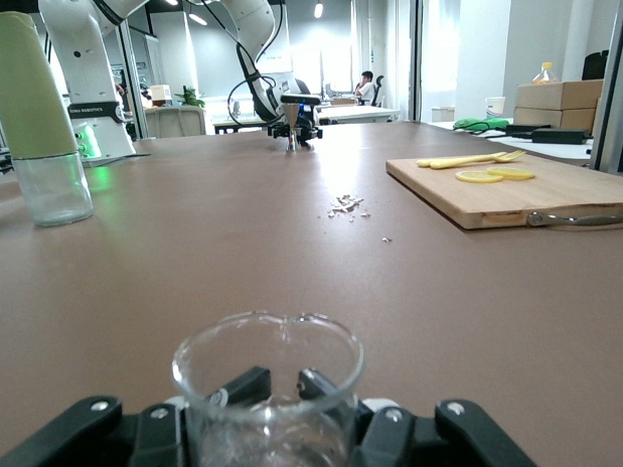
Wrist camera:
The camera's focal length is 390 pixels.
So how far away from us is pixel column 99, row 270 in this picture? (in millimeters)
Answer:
Approx. 335 millimeters.
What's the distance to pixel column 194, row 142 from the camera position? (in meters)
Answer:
Approx. 1.396 meters.
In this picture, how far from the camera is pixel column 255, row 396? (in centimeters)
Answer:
Approx. 13.6 centimeters.
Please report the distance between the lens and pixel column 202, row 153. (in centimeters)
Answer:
Approx. 106.3 centimeters.
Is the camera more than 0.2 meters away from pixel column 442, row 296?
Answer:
Yep.
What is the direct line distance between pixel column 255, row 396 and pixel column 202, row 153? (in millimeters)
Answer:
Approx. 1006 millimeters.
